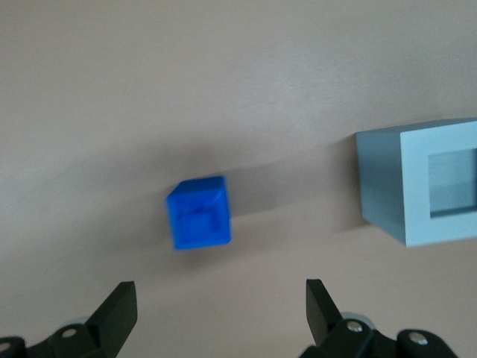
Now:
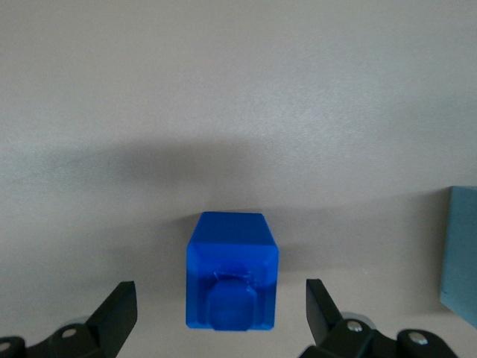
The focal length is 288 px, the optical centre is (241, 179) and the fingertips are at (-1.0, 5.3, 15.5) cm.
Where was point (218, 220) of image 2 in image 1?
[189, 183]
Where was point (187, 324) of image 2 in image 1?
[175, 248]
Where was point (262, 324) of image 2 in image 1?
[221, 238]
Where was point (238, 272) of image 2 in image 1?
[199, 207]
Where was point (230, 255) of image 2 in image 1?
[193, 198]
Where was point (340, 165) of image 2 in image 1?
[272, 131]
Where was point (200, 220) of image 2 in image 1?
[178, 185]
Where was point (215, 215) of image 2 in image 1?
[189, 181]
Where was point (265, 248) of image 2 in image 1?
[216, 190]
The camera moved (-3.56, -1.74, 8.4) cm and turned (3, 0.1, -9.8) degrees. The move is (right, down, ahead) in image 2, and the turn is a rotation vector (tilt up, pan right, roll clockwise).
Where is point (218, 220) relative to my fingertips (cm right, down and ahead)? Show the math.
Match in image 1: (189, 183)
Lens distortion: small
Corrected for the turn = (189, 183) rotated by (-3, -0.1, 9.8) degrees = (187, 189)
Disparity in x = 187 - 218 = -31 px
Pixels from centre = 187 - 241 = -54 px
Depth = (focal length * move right - pixels from centre * move ahead) / disparity = (288 * (-3.56) - (-54) * 8.4) / (-31) = (-1025.28 - (-453.6)) / (-31) = -571.68 / (-31) = 18.4 cm
Right of the camera = (x - centre x) * depth / focal length = (218 - 241) * 18.4 / 288 = -1.5 cm
Down from the camera = (y - centre y) * depth / focal length = (220 - 179) * 18.4 / 288 = 2.6 cm
From the fingertips = (right, down, depth) - fingertips = (-1.5, 2.6, 18.4) - (-1.0, 5.3, 15.5) = (-0.5, -2.7, 2.9) cm
Between the fingers? no
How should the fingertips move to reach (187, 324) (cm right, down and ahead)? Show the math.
Match in image 1: (175, 248)
Lens distortion: small
Corrected for the turn = (175, 248) rotated by (-3, -0.1, 9.8) degrees = (161, 252)
Disparity in y = 252 - 324 = -72 px
Pixels from centre = 252 - 179 = 73 px
Depth = (focal length * move down - pixels from centre * move ahead) / disparity = (288 * (-1.74) - 73 * 8.4) / (-72) = (-501.12 - 613.2) / (-72) = -1114.32 / (-72) = 15.5 cm
Right of the camera = (x - centre x) * depth / focal length = (187 - 241) * 15.5 / 288 = -2.9 cm
Down from the camera = (y - centre y) * depth / focal length = (324 - 179) * 15.5 / 288 = 7.8 cm
From the fingertips = (right, down, depth) - fingertips = (-2.9, 7.8, 15.5) - (-1.0, 5.3, 15.5) = (-1.9, 2.5, 0.0) cm
Between the fingers? no
